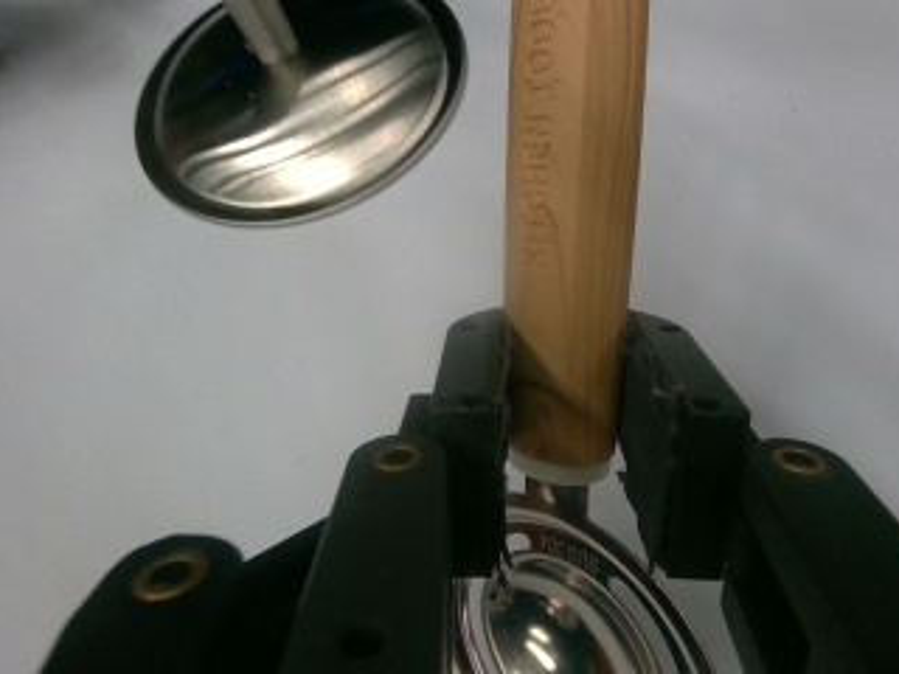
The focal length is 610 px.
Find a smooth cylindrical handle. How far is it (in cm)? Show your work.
Position in the image: (580, 37)
Opposite edges: (505, 237), (629, 242)
Apparent size = √((629 - 505)² + (242 - 237)²) = 124 px
True size ≈ 1.9 cm
Distance = focal length · true size / apparent size = 610 · 1.9 / 124 = 9.3 cm
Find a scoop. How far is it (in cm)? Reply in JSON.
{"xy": [299, 102], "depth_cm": 25.3}
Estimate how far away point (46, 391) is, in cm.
22.1
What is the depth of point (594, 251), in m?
0.091
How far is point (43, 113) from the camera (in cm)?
28.0
